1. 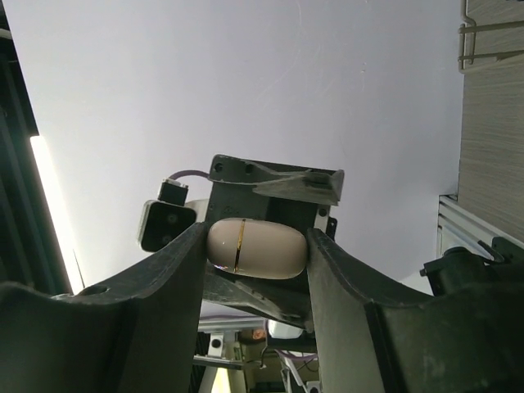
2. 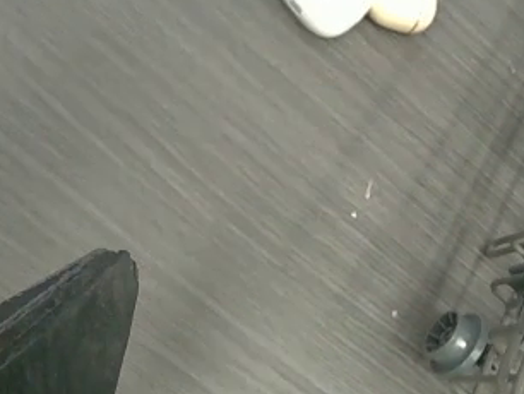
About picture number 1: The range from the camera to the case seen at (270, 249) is 0.130m.
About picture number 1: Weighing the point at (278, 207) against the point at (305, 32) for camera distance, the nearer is the point at (278, 207).
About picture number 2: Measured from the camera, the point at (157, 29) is 0.341m away.
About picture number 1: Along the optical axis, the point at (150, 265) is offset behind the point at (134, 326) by 0.033m.
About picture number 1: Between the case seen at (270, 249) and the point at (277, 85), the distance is 0.616m.
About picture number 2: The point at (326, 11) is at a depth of 0.354m.
